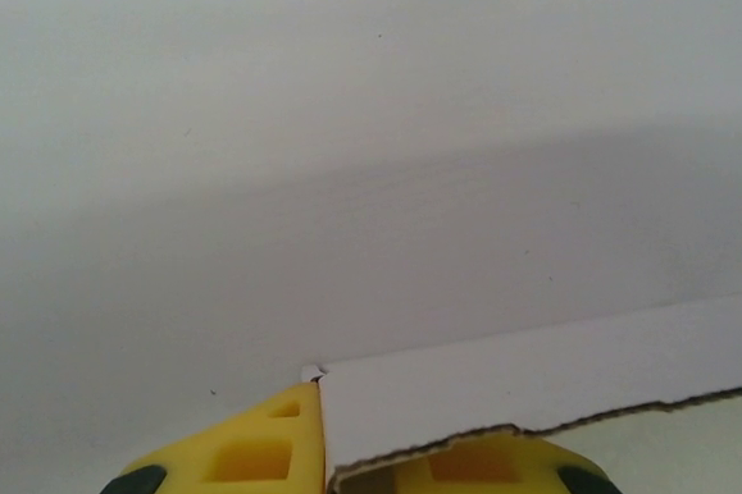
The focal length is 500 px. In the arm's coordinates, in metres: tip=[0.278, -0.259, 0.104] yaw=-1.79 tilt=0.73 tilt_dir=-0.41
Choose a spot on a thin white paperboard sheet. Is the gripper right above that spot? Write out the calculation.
Thin white paperboard sheet: pixel (385, 421)
Going straight down, the gripper lands at: (331, 388)
Gap right in the picture ≈ -0.002 m
Gap up in the picture ≈ 0.002 m
Picture right, in the arm's axes = (cos(yaw), sin(yaw)) = (cos(-1.79), sin(-1.79)) = (-0.217, -0.976)
Picture up, in the arm's axes = (-sin(yaw), cos(yaw)) = (0.976, -0.217)
Move = gap right × picture right + gap up × picture up = -0.002 × (-0.217, -0.976) + 0.002 × (0.976, -0.217) = (0.002, 0.002) m
Target = tip + move = (0.278, -0.259) + (0.002, 0.002) = (0.280, -0.257) m
Length of the move = √(0.002² + 0.002²) = 0.003 m
Lined up (within 0.02 m)? 0.003 < 0.02, so yes
